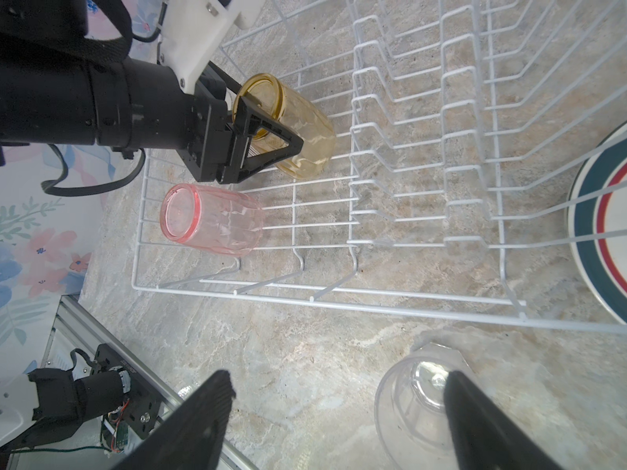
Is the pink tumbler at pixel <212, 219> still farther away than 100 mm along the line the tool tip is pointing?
Yes
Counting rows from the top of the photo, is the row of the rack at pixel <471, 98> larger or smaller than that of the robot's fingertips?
Smaller
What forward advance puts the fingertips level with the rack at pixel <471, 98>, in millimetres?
251
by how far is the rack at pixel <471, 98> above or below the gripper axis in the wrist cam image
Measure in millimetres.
83 up
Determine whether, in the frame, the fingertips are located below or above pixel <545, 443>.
Above
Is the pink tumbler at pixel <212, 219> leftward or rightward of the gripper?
left
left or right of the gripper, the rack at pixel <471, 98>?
right
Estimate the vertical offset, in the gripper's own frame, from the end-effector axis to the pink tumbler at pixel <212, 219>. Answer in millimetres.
31 down
